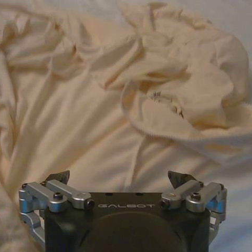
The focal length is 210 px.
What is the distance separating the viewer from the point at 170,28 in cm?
51.0

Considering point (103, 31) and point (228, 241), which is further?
point (103, 31)

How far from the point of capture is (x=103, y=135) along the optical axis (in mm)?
322

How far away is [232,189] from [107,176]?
6.59 inches

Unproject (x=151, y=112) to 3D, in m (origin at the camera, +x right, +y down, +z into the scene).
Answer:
(0.039, -0.022, 0.329)

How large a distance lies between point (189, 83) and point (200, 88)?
27 mm

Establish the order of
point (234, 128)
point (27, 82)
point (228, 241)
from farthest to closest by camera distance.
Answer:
point (27, 82) > point (234, 128) > point (228, 241)

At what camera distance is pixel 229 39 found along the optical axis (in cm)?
40.2

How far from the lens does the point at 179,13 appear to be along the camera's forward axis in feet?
1.675

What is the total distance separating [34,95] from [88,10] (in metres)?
0.349

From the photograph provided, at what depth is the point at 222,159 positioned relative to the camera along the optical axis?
28.4cm

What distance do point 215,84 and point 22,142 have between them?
1.079ft

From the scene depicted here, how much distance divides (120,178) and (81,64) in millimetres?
260

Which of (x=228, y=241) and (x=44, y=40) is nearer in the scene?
(x=228, y=241)

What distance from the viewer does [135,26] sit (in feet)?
1.712

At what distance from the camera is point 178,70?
0.390 meters

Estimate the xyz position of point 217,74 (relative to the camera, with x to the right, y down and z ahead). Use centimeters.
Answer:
(15.6, -8.9, 36.5)

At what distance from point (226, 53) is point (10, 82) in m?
0.400

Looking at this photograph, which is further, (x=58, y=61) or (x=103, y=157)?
(x=58, y=61)

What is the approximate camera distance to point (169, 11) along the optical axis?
52.8 centimetres

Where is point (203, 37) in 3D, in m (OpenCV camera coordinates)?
(0.156, -0.181, 0.432)

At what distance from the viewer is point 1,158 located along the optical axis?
30.3 cm

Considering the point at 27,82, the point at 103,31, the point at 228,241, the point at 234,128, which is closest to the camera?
the point at 228,241
